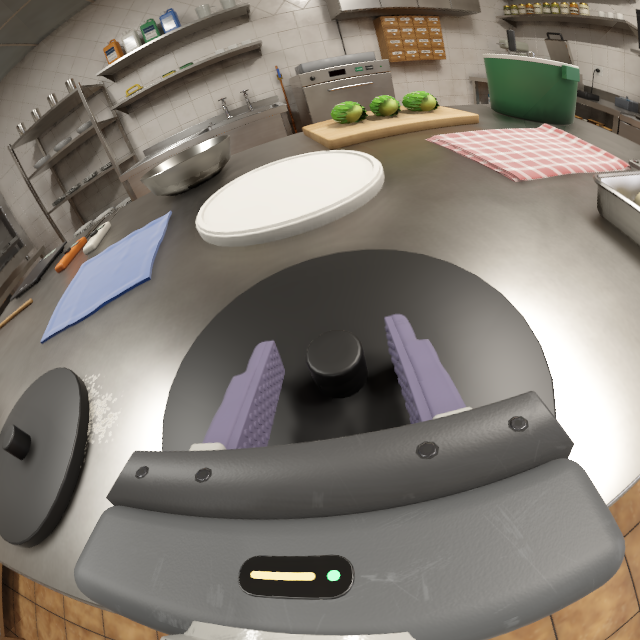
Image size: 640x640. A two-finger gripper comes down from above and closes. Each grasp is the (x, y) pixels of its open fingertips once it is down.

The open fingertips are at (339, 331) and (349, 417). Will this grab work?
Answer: Yes

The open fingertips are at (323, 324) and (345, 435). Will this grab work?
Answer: Yes

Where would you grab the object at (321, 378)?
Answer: [[293, 386], [385, 355]]

